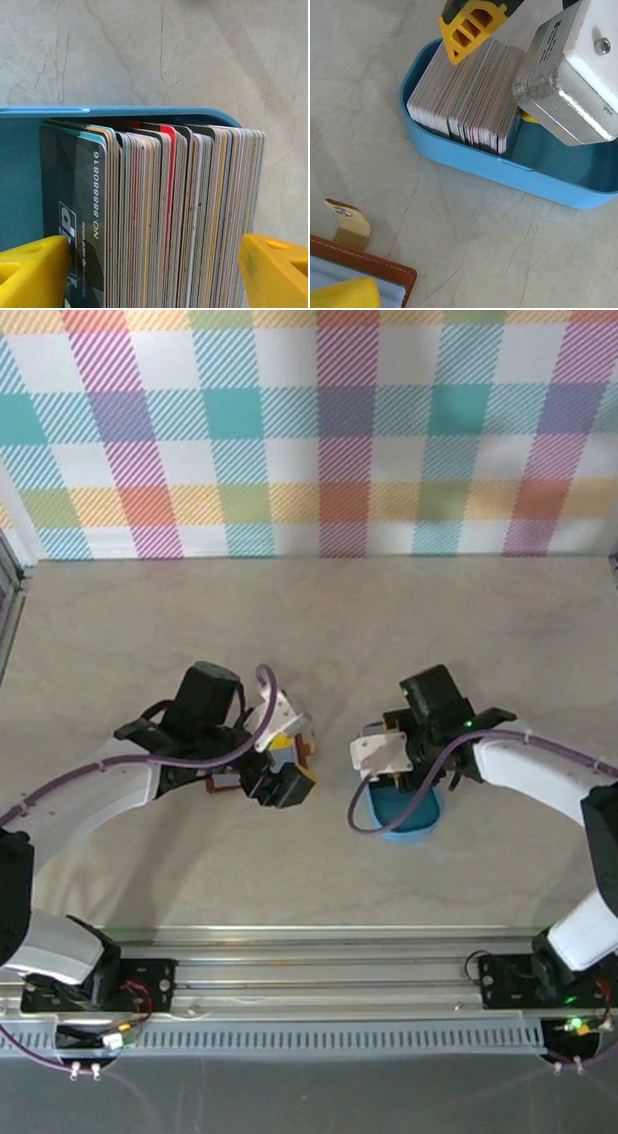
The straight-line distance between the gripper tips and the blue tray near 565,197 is 14.4 cm.
